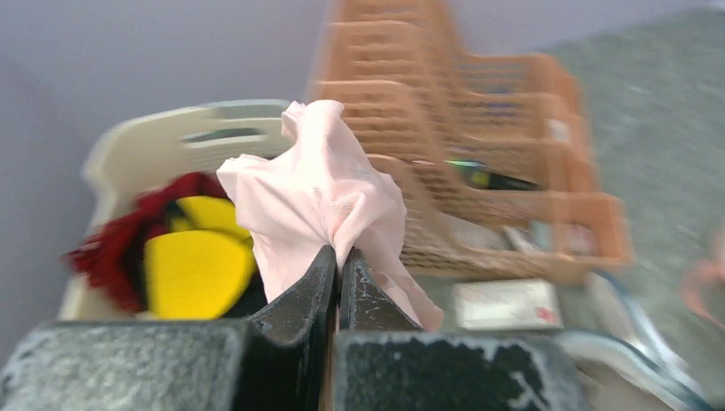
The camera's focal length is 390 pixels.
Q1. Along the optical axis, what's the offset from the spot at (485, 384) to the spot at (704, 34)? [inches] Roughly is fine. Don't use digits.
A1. twenty-five inches

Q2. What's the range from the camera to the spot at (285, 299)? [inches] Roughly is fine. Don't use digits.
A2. four inches

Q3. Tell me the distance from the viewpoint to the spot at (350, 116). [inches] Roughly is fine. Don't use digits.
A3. fifteen inches

